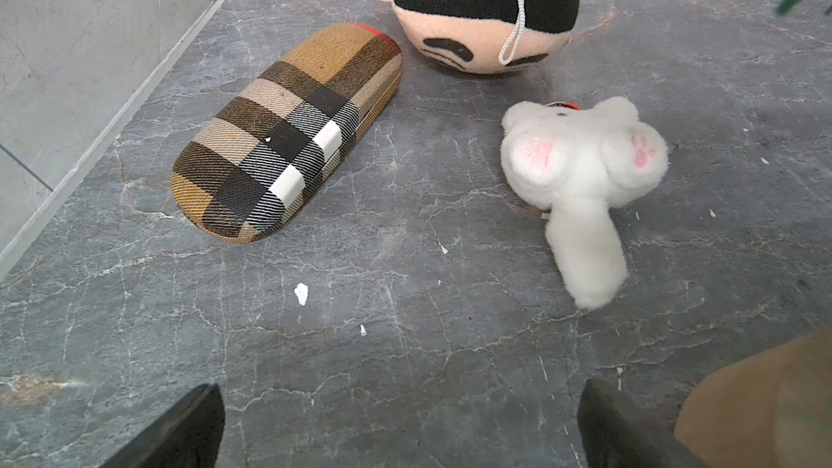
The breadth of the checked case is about 63 mm.
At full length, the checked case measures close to 155 mm.
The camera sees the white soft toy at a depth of 167 mm.
